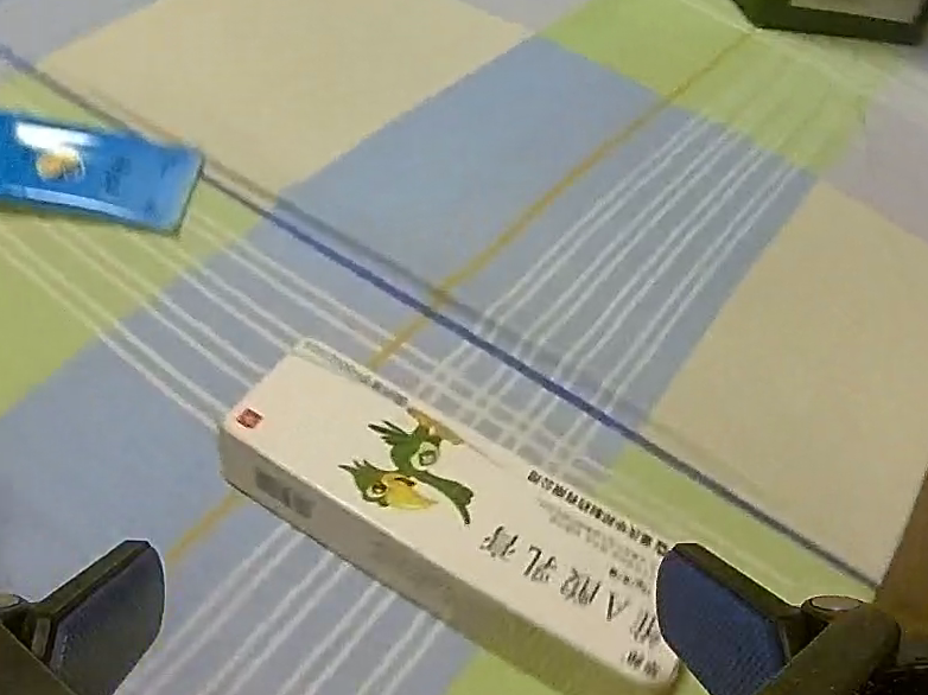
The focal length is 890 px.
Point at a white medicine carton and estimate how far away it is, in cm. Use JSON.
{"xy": [453, 530], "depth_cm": 20.3}
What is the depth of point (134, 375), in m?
0.253
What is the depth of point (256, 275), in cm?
28.3
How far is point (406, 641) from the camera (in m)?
0.209
